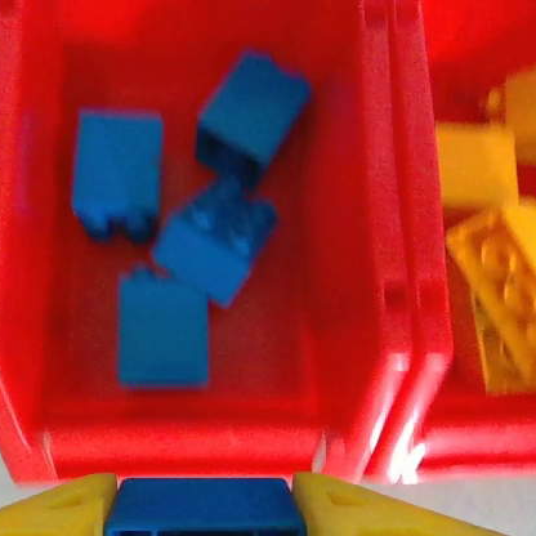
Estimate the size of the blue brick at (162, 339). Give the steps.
Actual size ~ 3.8 cm
Opposite edges: (162, 278), (162, 387)
Size in the image = 387 - 278 = 109 px
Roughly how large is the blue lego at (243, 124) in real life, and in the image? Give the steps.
Actual size ~ 4.7 cm
Opposite edges: (216, 171), (278, 67)
Size in the image = sqrt((278 - 216)**2 + (171 - 67)**2) = 121 px
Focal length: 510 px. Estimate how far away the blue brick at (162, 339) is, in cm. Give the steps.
Distance from the camera = focal length * actual size / size in the image = 510 * 3.8 / 109 = 17.8 cm
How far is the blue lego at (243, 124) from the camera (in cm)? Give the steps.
Distance from the camera = focal length * actual size / size in the image = 510 * 4.7 / 121 = 19.8 cm
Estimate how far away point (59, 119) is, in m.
0.20
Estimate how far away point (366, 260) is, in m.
0.15
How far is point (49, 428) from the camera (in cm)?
16.8
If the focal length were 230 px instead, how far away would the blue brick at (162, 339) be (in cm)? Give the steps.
Distance from the camera = focal length * actual size / size in the image = 230 * 3.8 / 109 = 8.0 cm
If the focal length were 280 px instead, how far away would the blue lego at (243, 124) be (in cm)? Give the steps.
Distance from the camera = focal length * actual size / size in the image = 280 * 4.7 / 121 = 10.9 cm
